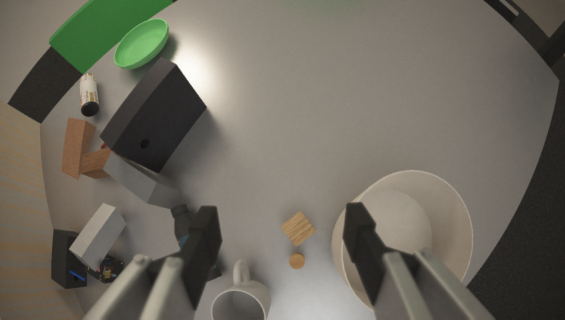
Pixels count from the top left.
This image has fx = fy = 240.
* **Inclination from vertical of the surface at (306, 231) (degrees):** 90
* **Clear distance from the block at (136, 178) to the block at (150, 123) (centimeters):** 0.7
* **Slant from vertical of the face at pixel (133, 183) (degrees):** 90
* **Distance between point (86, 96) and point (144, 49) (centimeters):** 20.4
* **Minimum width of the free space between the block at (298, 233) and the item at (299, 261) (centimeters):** 1.1
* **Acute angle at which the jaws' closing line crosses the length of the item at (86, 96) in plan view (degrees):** 58
